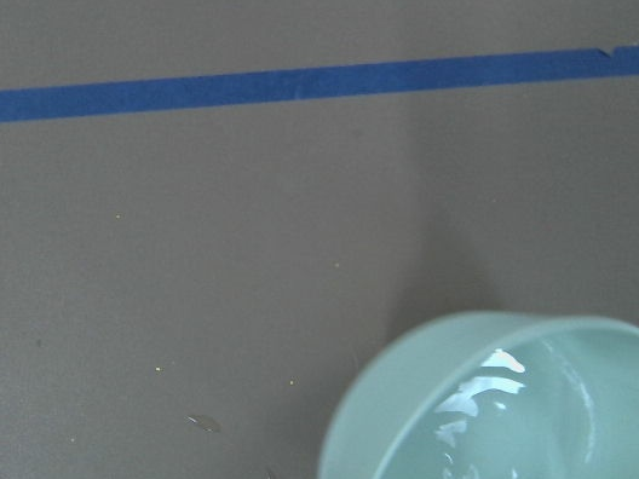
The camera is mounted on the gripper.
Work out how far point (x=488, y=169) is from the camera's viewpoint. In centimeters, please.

About 20.4 centimeters

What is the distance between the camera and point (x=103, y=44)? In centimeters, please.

About 18.0 centimeters

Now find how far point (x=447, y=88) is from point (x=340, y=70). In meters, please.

About 0.038 meters

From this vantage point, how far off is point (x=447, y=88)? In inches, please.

About 7.7 inches

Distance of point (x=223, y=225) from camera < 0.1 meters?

No

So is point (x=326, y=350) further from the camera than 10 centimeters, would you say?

Yes

